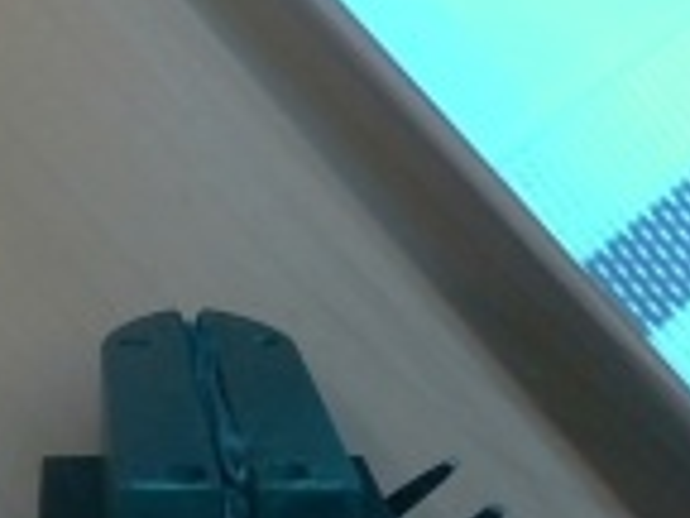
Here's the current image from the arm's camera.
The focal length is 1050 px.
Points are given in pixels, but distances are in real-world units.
The distance of pixel 227,2 from pixel 198,223 is about 1 in.
The vector from pixel 64,338 to pixel 630,103 has a length of 3 in.
Pixel 227,2 is at a depth of 5 in.
The camera is separated from pixel 371,280 by 5 in.
Measured from the camera, pixel 630,103 is 6 in away.
The camera is separated from pixel 64,338 by 5 in.
Judging by eye, pixel 328,261 is 5 in from the camera.
